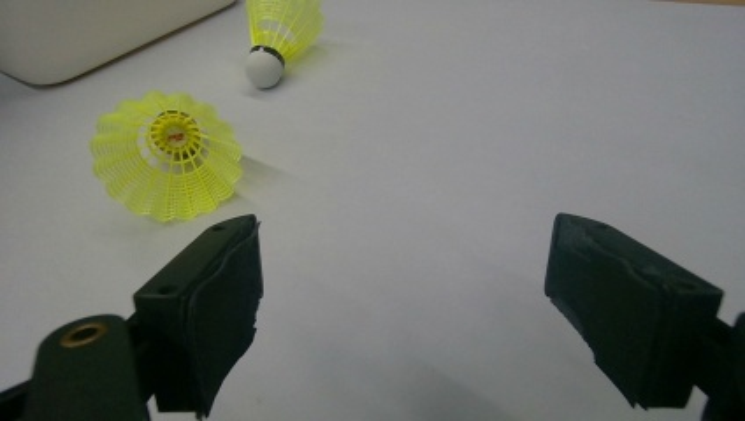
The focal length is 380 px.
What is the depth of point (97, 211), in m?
0.211
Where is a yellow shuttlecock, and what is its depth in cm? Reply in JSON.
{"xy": [164, 144], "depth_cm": 20.8}
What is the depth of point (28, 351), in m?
0.153
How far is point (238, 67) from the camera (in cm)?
32.2
